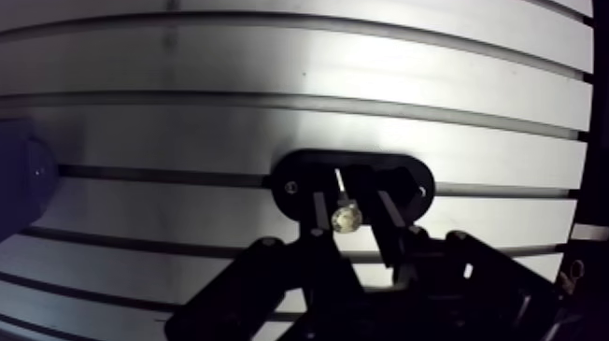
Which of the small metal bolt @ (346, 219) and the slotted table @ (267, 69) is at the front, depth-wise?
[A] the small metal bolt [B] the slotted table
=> A
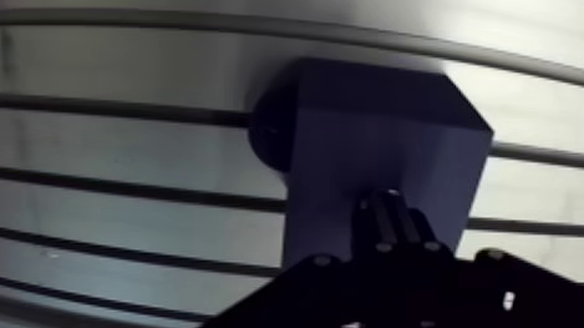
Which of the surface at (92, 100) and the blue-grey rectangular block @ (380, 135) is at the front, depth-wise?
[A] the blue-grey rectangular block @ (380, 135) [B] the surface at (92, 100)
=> A
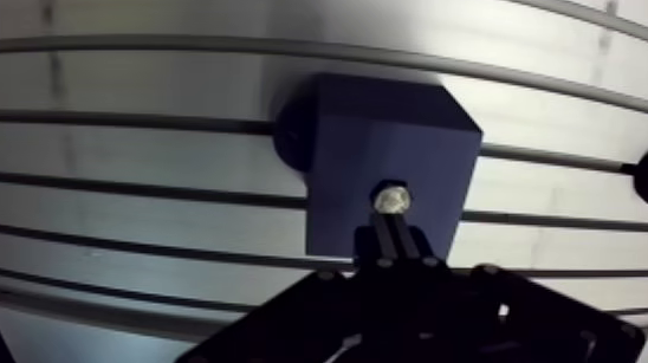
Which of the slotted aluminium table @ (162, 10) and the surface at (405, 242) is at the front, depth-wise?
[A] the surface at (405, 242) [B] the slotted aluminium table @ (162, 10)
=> A
